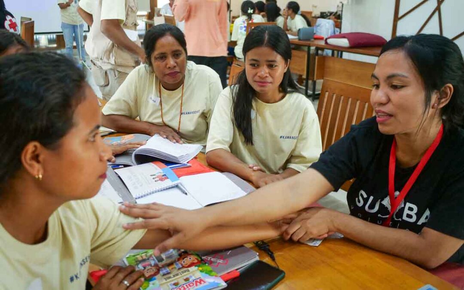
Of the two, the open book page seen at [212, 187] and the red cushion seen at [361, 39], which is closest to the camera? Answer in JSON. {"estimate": "open book page"}
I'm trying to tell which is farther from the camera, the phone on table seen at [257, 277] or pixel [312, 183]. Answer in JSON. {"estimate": "pixel [312, 183]"}
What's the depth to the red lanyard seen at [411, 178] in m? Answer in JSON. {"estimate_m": 1.55}
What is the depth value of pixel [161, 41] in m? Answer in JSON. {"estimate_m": 2.30}
